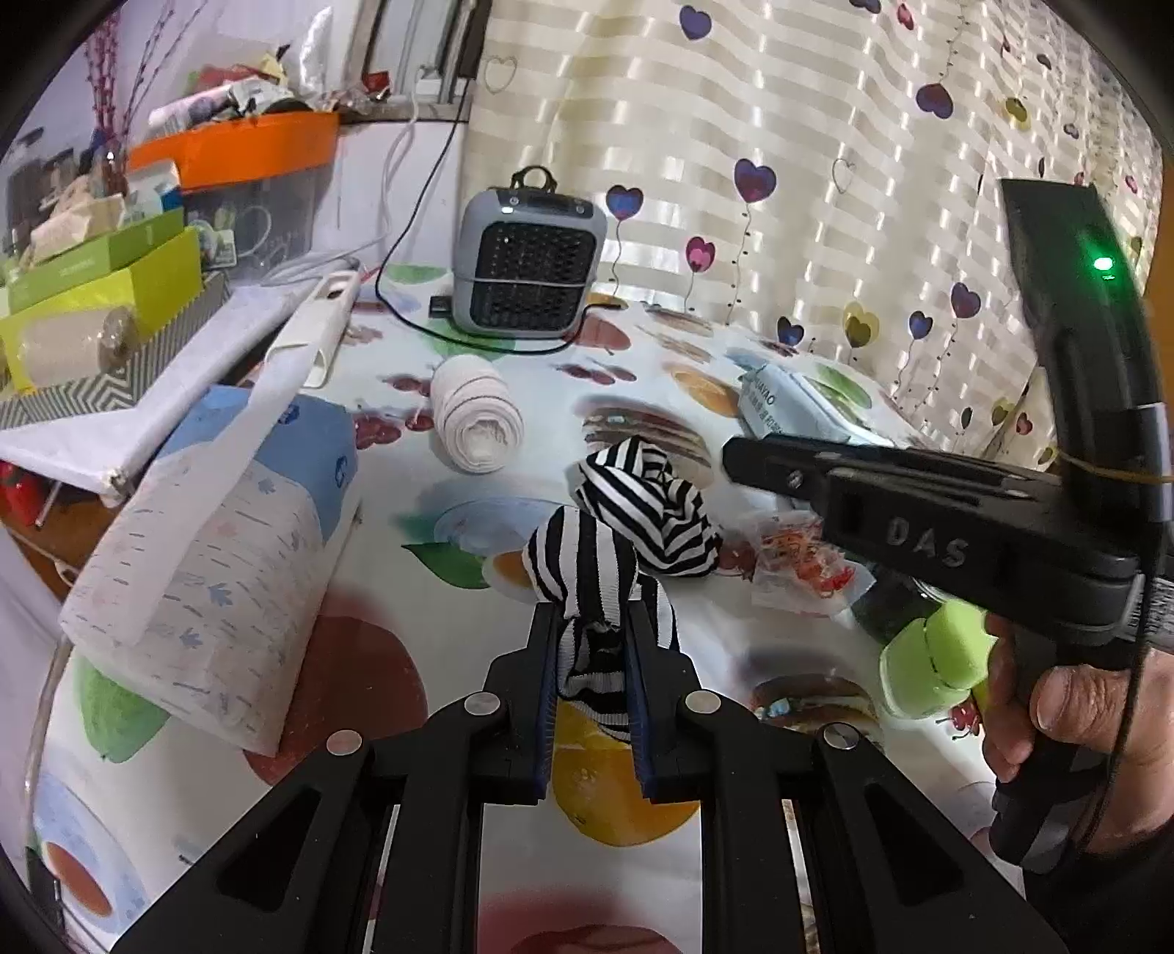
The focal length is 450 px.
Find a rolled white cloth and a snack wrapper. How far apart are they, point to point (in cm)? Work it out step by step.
Rolled white cloth: at (478, 426), depth ~ 22.4 cm
Snack wrapper: at (800, 558), depth ~ 23.4 cm
Difference across the image ~ 19.0 cm
Depth difference = 23.4 - 22.4 = 1.0 cm
Total distance = sqrt(difference across the image**2 + depth difference**2) = sqrt(19.0**2 + 1.0**2) = 19.0 cm
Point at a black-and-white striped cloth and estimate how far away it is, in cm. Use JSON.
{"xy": [580, 558], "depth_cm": 12.7}
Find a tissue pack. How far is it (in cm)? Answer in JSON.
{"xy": [213, 558], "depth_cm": 10.3}
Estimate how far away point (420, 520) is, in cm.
21.9
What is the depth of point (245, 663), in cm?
10.2
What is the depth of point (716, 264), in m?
0.540
